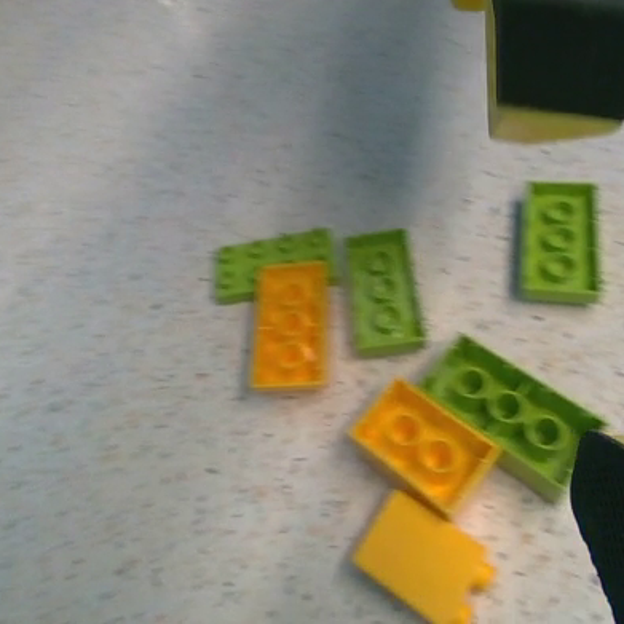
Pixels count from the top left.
Q1. What's the depth to the speckled table in mm? No need to be exact. Just the number.
A1. 440

Q2. How distant is the loose lego at pixel column 394, row 339 from the speckled table at pixel column 77, row 146 in mm? No need to be exact. Just the number.
A2. 273

Q3. Can the hand, opened 70 millimetres, get around the loose lego? Yes or no?
A3. Yes

